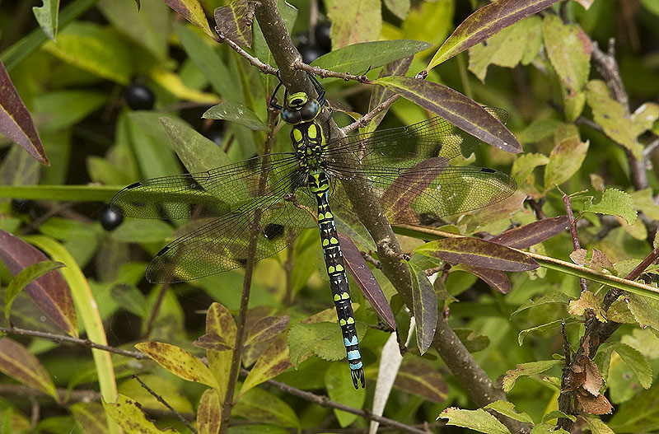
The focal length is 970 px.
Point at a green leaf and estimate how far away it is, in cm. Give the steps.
Position in the image: (453, 109)
Opposite edges: (384, 77), (521, 146)
Span in the image = sqrt((521 - 384)**2 + (146 - 77)**2) = 153 px
Actual span ~ 3.3 cm
Depth = focal length * actual span / span in the image = 970 * 3.3 / 153 = 20.9 cm
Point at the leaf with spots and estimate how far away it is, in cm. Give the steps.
Position in the image: (423, 307)
Opposite edges: (413, 263), (427, 349)
Span in the image = sqrt((427 - 413)**2 + (349 - 263)**2) = 87 px
Actual span ~ 2.0 cm
Depth = focal length * actual span / span in the image = 970 * 2.0 / 87 = 22.3 cm
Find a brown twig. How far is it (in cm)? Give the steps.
Position in the image: (573, 234)
Opposite edges: (563, 193), (585, 290)
Span in the image = sqrt((585 - 563)**2 + (290 - 193)**2) = 99 px
Actual span ~ 2.4 cm
Depth = focal length * actual span / span in the image = 970 * 2.4 / 99 = 23.5 cm
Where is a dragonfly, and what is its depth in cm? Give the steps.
Position in the image: (305, 189)
Opposite edges: (117, 212), (512, 179)
Span in the image = sqrt((512 - 117)**2 + (212 - 179)**2) = 396 px
Actual span ~ 10.9 cm
Depth = focal length * actual span / span in the image = 970 * 10.9 / 396 = 26.7 cm
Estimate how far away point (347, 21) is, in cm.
28.8
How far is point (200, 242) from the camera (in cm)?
27.0
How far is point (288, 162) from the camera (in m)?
0.27
